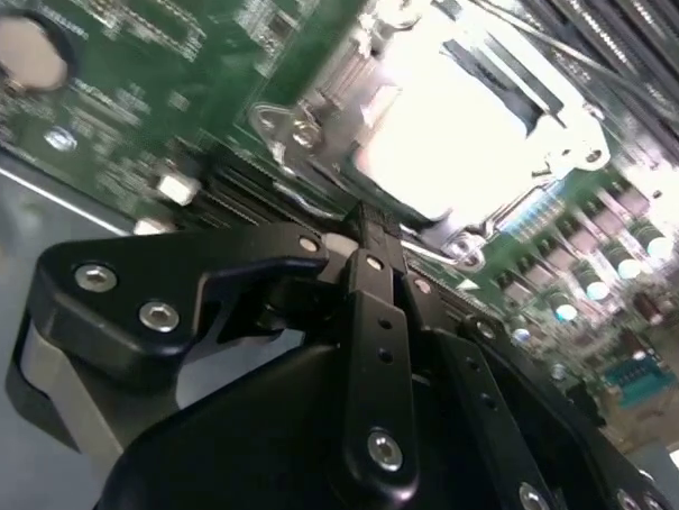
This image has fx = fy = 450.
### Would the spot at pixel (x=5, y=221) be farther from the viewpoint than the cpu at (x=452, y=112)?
yes

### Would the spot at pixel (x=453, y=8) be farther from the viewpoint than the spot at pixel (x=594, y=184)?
no

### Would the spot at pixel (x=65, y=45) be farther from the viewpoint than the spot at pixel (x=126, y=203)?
no

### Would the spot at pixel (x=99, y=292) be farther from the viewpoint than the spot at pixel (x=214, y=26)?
no

